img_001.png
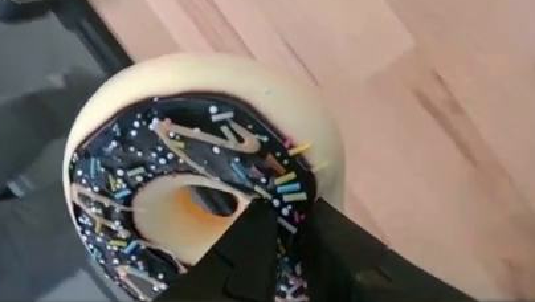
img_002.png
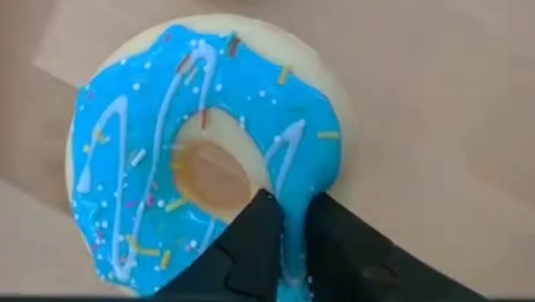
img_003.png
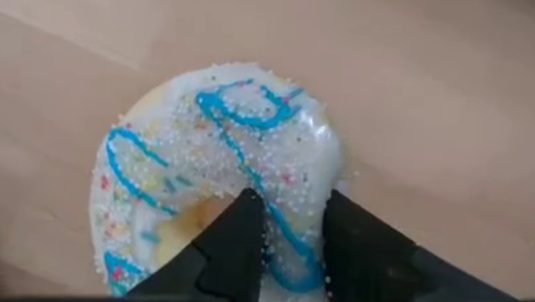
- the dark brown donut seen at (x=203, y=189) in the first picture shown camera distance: 11 cm
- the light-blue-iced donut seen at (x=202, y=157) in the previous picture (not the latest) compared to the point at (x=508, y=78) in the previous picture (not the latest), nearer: the light-blue-iced donut seen at (x=202, y=157) in the previous picture (not the latest)
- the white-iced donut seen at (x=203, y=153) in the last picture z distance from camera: 12 cm
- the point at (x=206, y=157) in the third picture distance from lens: 12 cm
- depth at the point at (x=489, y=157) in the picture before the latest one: 17 cm
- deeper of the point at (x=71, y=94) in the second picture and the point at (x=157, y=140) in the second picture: the point at (x=71, y=94) in the second picture
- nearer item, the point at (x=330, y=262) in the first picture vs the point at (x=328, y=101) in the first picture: the point at (x=330, y=262) in the first picture
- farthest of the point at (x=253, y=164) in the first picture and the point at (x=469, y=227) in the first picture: the point at (x=469, y=227) in the first picture
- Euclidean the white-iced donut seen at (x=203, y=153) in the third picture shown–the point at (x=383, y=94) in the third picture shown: 10 cm
